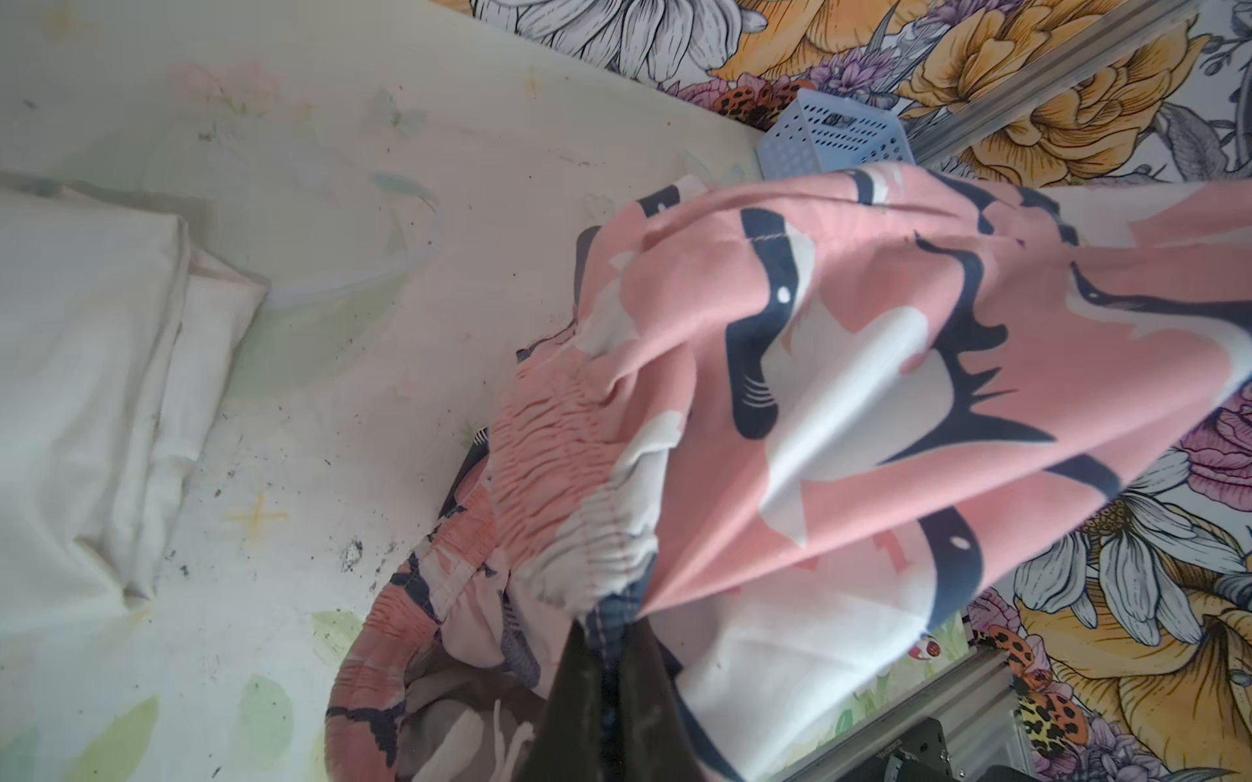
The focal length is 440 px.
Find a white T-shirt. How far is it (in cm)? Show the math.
Location: (89, 378)
Edge pixels: (134, 208), (134, 610)
Size in the image = 610 - 208 = 402 px
Actual size: about 20.9 cm
Depth = focal length * actual size / size in the image = 440 * 20.9 / 402 = 22.9 cm
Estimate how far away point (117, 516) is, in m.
0.231
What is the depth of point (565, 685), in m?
0.070
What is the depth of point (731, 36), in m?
0.507
